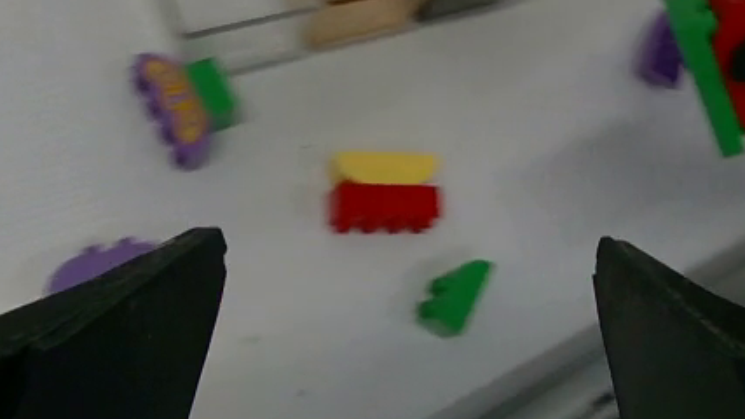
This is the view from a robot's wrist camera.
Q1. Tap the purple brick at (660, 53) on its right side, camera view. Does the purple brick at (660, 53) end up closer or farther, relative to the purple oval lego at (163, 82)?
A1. closer

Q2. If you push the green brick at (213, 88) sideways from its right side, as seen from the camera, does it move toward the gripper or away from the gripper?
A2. away from the gripper

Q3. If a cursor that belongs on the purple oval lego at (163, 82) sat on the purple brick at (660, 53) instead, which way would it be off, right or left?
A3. right

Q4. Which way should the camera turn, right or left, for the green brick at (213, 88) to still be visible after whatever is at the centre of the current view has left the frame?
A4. left

